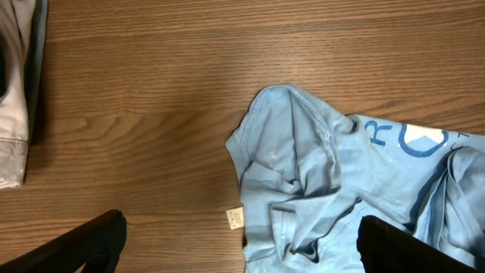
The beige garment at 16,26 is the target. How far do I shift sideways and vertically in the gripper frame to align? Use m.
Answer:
The gripper should go 0.215 m to the left and 0.065 m up.
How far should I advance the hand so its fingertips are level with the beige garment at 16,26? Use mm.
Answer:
184 mm in the pointing direction.
